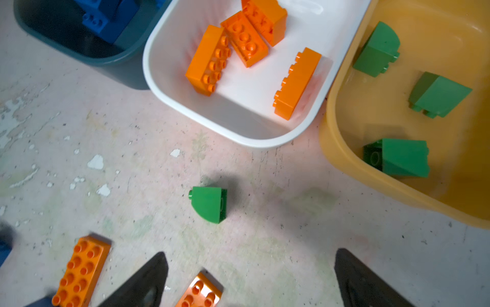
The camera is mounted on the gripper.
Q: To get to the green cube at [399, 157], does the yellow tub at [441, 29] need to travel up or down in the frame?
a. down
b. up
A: a. down
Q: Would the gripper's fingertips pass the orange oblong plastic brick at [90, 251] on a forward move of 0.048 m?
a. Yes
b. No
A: b. No
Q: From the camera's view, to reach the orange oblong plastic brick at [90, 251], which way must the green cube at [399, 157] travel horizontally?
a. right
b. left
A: b. left
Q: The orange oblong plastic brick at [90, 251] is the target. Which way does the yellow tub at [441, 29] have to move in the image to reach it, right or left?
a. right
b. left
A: b. left
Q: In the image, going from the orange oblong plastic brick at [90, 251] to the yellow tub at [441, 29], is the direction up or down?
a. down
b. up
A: b. up
